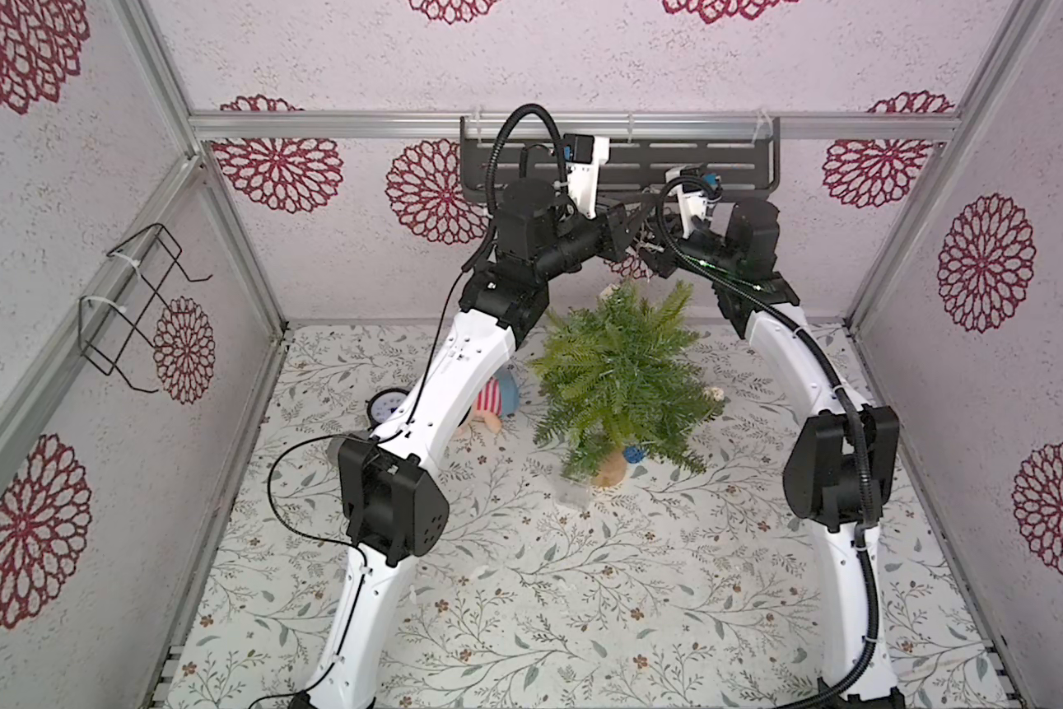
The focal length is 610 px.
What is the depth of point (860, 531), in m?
0.656
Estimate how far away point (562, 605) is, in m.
0.880
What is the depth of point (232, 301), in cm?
112.6
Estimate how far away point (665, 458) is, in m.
0.846
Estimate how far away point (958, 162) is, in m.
0.976
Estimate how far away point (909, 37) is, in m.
0.871
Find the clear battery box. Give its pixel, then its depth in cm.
(564, 492), 96.2 cm
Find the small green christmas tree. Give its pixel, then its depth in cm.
(619, 376), 76.4 cm
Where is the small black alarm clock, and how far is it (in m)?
(384, 402), 1.075 m
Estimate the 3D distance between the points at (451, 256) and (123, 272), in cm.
53.2
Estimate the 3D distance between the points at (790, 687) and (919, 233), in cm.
79.9
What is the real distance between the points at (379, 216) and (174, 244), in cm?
33.5
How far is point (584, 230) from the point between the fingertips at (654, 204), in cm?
11.9
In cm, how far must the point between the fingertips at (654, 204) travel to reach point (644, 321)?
14.8
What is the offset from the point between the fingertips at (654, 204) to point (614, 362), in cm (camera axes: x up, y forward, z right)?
-20.0, -0.6, -5.1
